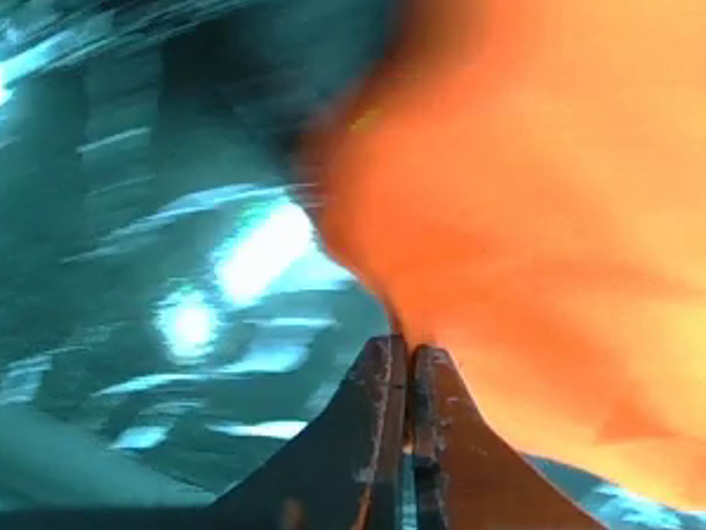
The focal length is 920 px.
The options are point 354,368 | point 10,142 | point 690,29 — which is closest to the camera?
point 354,368

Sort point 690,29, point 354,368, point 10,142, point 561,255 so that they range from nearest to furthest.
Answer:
point 354,368 → point 10,142 → point 690,29 → point 561,255

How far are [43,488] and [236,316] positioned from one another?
58mm

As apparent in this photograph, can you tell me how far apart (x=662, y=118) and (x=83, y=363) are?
5.03 inches

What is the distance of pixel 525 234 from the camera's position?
19.6 cm

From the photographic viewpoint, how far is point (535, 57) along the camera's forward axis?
173 millimetres

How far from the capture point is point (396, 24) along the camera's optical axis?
0.532 feet

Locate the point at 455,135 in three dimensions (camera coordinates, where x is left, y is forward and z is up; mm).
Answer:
(-20, 178, 25)

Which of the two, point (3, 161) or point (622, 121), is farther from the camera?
point (622, 121)

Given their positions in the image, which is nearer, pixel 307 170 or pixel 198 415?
pixel 307 170

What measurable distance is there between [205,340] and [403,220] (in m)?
0.05

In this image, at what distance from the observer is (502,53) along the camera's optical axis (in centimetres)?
17.1

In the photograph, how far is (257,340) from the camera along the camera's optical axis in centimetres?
19.5

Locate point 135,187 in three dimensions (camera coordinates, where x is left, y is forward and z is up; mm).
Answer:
(38, 166, 14)

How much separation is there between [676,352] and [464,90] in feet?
0.34

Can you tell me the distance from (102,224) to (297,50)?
0.05 metres

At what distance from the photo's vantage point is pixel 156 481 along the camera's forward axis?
21.0 cm

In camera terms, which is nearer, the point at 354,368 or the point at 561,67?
the point at 354,368

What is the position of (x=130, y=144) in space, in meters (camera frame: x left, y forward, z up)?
(0.038, 0.162, 0.021)

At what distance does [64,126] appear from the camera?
15.6 cm

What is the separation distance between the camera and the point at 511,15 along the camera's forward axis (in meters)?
0.17

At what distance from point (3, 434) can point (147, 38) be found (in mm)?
89

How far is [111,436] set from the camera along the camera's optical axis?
199mm
